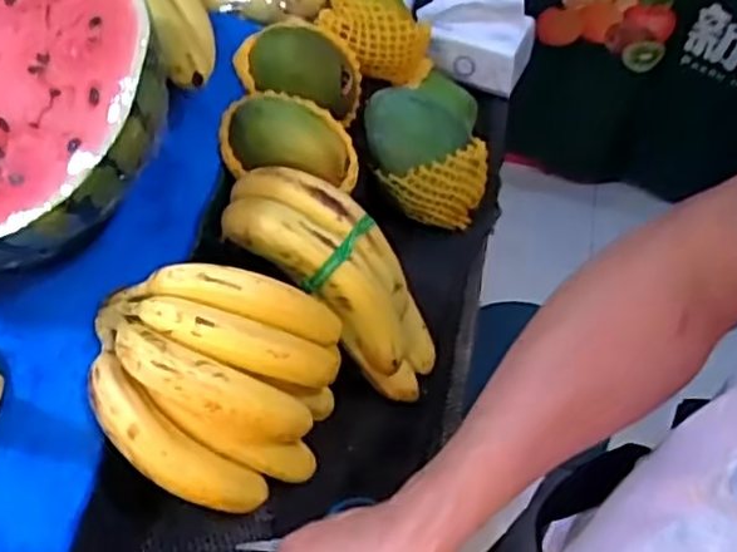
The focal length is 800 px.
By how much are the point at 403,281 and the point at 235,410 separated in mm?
226

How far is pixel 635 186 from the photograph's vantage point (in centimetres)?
203.7

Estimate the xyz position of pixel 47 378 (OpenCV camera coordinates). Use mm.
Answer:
(-227, 72, 556)

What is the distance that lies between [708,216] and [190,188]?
41.4 centimetres

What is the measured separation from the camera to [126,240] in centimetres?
62.5

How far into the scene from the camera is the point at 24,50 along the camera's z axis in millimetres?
553

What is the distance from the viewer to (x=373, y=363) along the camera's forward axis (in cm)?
69.0

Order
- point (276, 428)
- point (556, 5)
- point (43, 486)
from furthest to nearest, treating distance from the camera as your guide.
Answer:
point (556, 5) > point (276, 428) > point (43, 486)

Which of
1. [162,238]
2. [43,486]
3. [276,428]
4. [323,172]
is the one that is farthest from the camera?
[323,172]

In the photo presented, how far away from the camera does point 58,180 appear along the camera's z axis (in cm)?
51.3

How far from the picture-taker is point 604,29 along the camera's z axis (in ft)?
5.641

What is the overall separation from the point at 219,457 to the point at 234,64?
0.421m

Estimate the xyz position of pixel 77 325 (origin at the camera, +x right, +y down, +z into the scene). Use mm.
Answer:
(-216, 37, 584)

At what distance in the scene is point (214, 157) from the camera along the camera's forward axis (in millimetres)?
721

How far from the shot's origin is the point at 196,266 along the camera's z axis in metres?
0.550

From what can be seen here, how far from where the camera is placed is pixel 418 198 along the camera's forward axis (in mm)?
830

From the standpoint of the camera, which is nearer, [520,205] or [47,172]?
[47,172]

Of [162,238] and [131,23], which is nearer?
[131,23]

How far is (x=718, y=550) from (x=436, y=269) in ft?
1.672

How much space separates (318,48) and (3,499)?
52.3cm

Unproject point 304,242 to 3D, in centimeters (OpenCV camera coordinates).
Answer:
(-5.2, -2.7, 64.3)

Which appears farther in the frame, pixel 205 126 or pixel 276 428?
pixel 205 126

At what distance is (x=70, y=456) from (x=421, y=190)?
444 millimetres
